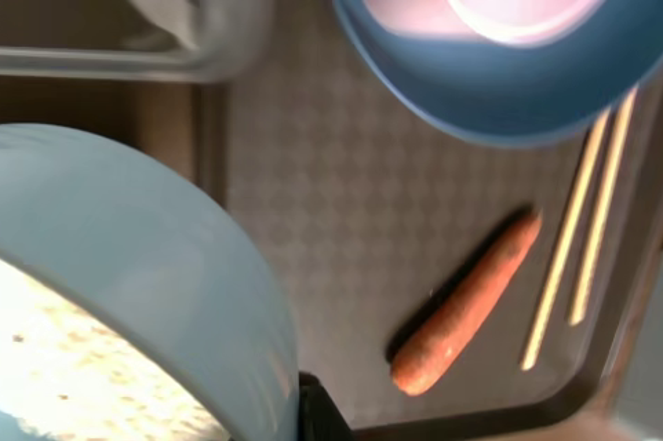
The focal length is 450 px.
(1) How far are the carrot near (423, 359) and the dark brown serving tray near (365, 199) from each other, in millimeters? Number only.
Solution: 101
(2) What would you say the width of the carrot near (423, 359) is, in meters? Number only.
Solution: 0.023
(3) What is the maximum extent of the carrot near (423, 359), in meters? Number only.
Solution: 0.131
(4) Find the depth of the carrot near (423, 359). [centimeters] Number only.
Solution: 26.3
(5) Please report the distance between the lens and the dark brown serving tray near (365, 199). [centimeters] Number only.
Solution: 24.8
